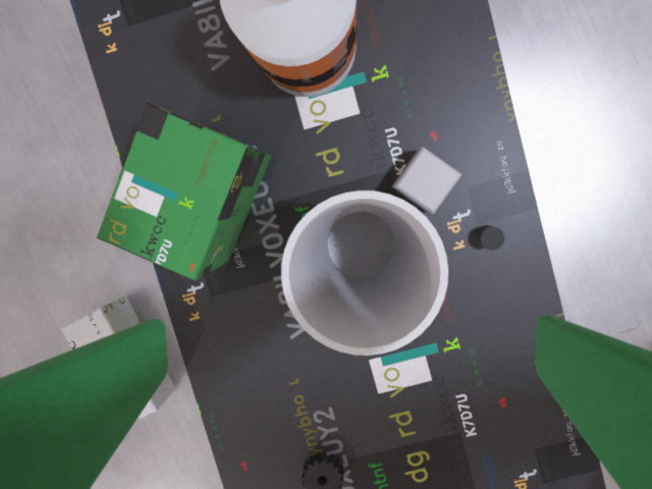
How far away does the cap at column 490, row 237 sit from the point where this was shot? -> 29.8 cm
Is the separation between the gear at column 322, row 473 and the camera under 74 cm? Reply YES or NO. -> YES
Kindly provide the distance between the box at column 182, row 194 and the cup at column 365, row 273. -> 12.0 cm
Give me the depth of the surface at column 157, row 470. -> 34.0 cm
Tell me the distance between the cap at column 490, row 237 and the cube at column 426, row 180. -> 5.2 cm
